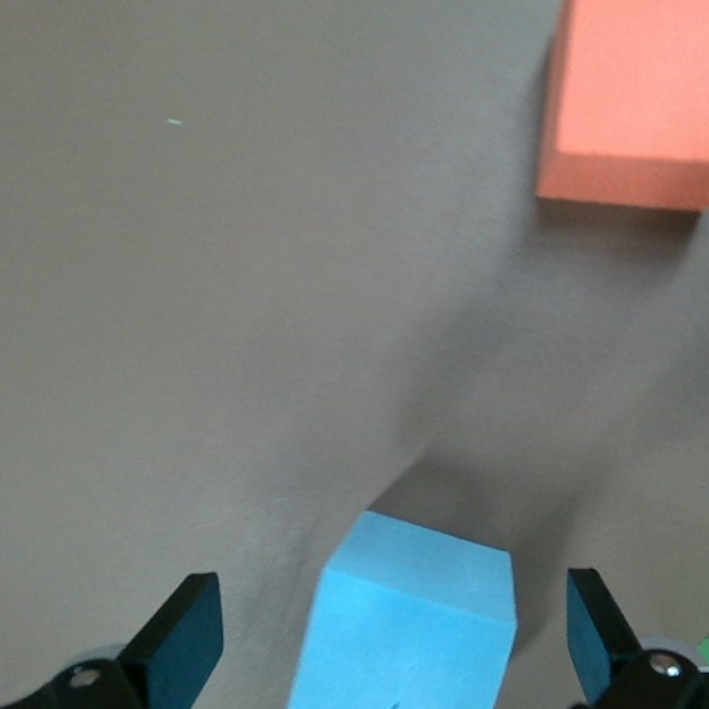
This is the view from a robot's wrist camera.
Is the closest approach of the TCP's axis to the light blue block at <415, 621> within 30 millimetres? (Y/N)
Y
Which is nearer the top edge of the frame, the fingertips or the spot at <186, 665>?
The fingertips are closer to the top edge than the spot at <186, 665>.
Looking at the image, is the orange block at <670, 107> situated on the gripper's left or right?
I'm going with right.
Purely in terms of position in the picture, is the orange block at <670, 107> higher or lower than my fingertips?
In the picture, the orange block at <670, 107> appears higher than the fingertips.
